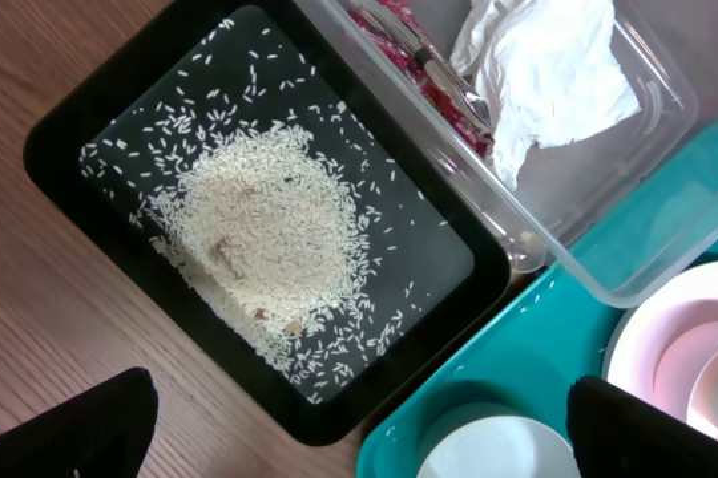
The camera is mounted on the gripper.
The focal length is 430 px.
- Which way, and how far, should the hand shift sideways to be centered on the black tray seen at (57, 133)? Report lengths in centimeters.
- It's 19 cm left.
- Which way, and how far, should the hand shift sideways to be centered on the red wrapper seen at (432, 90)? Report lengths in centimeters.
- It's 4 cm right.
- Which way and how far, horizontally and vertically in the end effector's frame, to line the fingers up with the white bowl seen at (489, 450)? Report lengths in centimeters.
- You'd move 10 cm right and 23 cm down.
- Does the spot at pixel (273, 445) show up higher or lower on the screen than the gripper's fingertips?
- In the frame, the spot at pixel (273, 445) appears lower than the gripper's fingertips.
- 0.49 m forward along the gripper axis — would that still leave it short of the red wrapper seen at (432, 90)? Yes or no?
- no
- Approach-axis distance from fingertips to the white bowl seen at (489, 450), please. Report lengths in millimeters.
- Approx. 160 mm.
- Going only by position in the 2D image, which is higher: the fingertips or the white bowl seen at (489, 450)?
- In the 2D image, the fingertips appear higher than the white bowl seen at (489, 450).
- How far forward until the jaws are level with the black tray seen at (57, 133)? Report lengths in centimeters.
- 20 cm along the approach axis.
